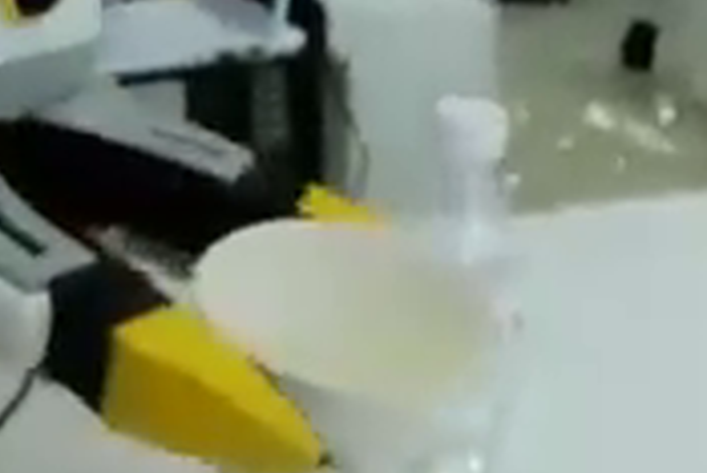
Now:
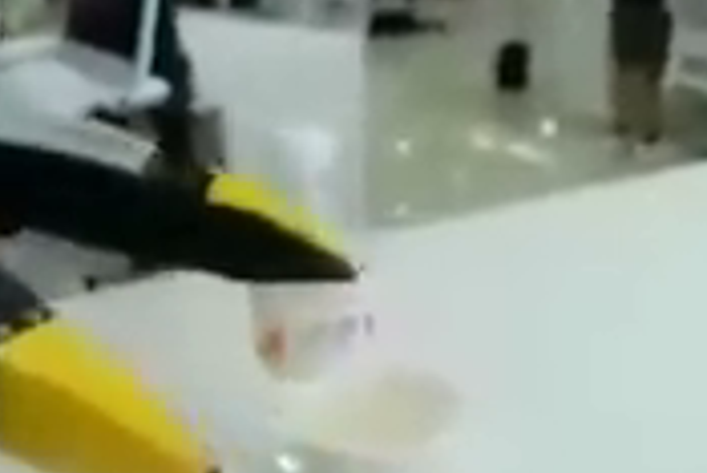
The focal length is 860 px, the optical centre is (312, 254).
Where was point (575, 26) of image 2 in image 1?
[705, 12]
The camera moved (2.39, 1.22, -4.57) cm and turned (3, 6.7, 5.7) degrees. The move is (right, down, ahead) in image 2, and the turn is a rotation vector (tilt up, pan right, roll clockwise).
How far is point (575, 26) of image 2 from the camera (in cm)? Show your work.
Match in image 1: (705, 12)
Lens distortion: too large to triangulate
Depth: about 443.1 cm
